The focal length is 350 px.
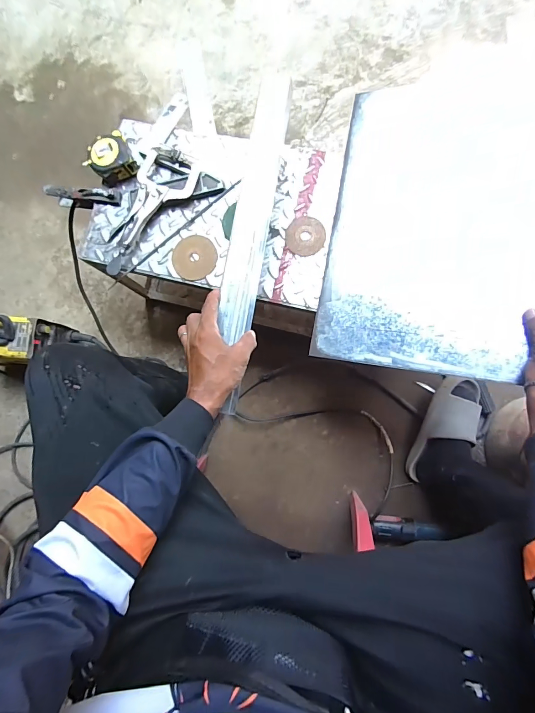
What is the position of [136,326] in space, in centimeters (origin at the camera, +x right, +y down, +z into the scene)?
(-36.5, -8.3, 97.1)

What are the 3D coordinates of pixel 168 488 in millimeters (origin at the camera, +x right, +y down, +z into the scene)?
(-106, 142, 377)

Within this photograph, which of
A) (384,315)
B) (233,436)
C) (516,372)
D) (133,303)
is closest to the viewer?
(516,372)

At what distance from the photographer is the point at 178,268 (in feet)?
2.152

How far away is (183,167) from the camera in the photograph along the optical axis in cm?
66.3

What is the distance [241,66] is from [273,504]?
123.3cm

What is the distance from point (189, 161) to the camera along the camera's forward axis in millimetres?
654

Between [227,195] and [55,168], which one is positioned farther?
[55,168]

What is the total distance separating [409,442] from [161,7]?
4.713ft

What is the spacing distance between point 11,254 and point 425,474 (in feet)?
4.217

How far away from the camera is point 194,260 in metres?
0.656

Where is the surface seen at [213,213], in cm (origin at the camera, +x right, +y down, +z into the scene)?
(-10.2, -27.0, 65.9)

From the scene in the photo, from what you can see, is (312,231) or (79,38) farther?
(79,38)

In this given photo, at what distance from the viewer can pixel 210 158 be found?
66.2 centimetres

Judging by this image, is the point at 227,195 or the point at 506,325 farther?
the point at 227,195

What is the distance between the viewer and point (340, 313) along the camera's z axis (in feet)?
1.980

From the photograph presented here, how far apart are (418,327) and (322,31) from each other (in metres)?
0.993

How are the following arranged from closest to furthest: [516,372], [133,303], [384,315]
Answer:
[516,372]
[384,315]
[133,303]

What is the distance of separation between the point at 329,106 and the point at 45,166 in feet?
2.844

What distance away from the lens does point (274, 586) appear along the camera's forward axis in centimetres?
37.8

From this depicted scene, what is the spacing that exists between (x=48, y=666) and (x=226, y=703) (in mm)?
142

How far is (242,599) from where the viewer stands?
0.371 metres

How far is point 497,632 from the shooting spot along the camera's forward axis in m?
0.330
